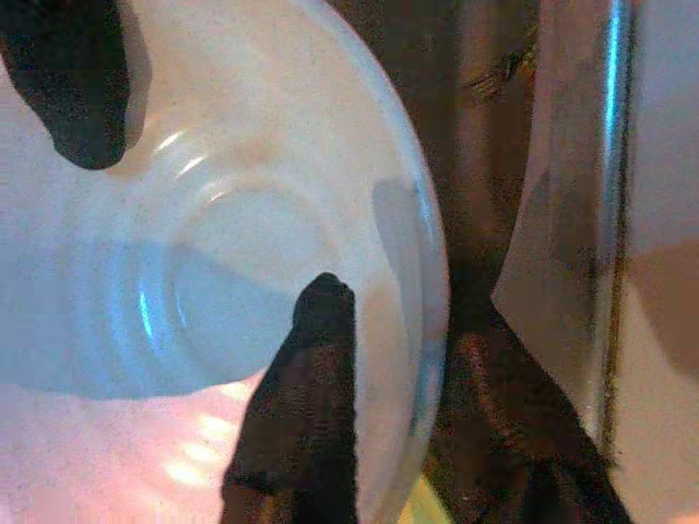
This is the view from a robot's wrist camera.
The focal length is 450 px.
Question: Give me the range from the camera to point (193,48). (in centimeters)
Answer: approximately 10.9 centimeters

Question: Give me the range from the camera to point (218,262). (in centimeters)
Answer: approximately 14.4 centimeters

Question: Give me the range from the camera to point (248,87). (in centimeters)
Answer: approximately 11.1 centimeters

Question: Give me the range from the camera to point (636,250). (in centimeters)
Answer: approximately 9.9 centimeters

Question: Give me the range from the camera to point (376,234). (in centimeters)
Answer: approximately 10.1 centimeters

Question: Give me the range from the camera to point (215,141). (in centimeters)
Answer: approximately 13.1 centimeters

